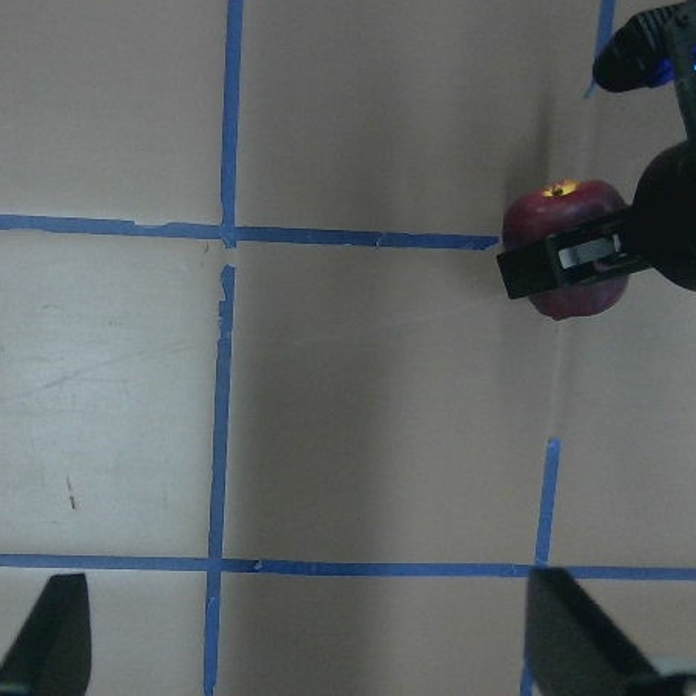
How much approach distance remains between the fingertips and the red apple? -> 28.5 centimetres.
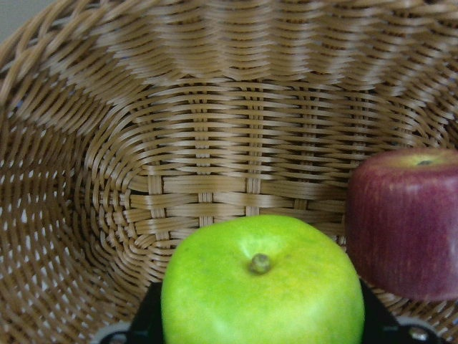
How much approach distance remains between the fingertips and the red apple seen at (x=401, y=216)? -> 1.3 centimetres.
